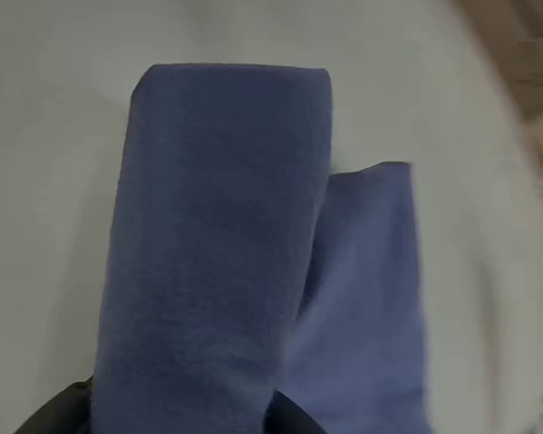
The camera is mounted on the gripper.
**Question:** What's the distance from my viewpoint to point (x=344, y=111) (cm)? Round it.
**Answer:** Somewhere near 23 cm.

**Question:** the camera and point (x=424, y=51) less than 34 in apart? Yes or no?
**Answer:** yes

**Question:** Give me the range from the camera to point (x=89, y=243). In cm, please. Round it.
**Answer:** It's 12 cm away.

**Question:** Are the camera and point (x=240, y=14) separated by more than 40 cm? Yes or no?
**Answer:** no

